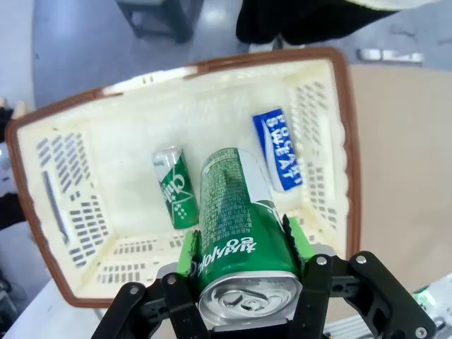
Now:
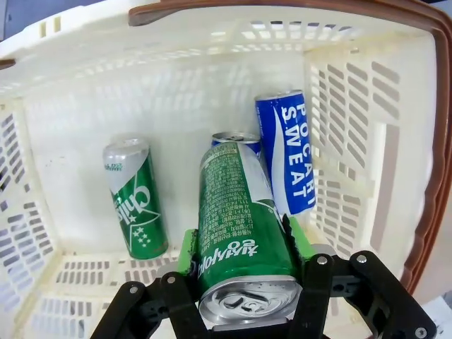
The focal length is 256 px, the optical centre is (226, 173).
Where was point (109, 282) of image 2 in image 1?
[158, 248]
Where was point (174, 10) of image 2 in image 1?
[203, 75]
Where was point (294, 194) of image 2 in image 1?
[283, 175]
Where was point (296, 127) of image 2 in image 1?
[279, 130]
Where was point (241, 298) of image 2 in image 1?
moved
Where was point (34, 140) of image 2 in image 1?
[98, 150]
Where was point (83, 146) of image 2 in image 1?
[137, 153]
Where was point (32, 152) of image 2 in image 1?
[95, 160]
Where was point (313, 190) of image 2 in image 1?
[298, 173]
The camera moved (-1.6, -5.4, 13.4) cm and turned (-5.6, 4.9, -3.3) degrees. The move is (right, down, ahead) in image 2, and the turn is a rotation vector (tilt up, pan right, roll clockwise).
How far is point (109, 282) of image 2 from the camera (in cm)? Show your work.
In image 1: (158, 248)
Lens distortion: too large to triangulate
Estimated depth ≈ 27.2 cm
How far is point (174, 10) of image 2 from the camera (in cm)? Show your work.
In image 1: (203, 75)
Lens distortion: too large to triangulate
Estimated depth ≈ 7.9 cm
